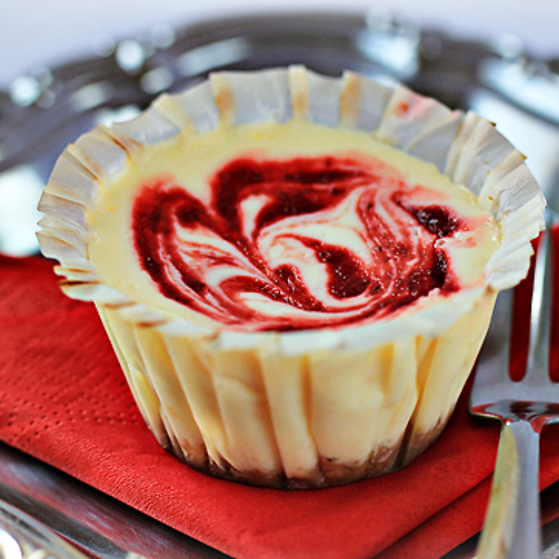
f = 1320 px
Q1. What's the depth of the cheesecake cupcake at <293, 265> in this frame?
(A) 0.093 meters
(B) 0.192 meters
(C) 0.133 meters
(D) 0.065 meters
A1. (B)

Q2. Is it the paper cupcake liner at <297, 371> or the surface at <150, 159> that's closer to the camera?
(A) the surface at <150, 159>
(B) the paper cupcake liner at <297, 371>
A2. (B)

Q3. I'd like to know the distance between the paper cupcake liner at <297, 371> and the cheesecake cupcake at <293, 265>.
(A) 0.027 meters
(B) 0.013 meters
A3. (A)

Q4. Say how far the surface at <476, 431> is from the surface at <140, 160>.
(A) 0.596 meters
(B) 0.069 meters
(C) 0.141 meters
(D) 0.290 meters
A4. (B)

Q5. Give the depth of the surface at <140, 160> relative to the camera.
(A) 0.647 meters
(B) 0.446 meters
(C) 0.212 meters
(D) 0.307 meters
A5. (C)

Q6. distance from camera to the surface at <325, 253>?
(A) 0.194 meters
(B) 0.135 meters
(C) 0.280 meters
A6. (A)

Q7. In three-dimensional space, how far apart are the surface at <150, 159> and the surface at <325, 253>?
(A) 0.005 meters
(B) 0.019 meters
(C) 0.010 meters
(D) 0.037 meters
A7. (D)

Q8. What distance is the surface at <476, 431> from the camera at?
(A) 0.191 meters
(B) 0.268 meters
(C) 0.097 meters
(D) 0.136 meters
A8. (A)

